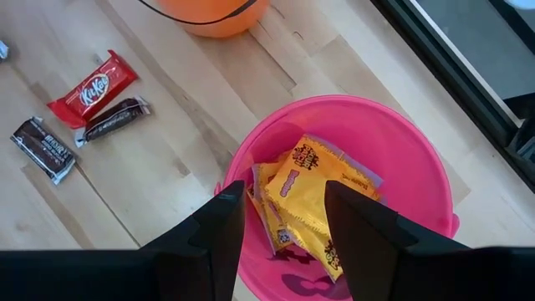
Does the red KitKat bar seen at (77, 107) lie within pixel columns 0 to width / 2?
Yes
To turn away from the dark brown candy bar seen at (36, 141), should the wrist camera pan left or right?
Right
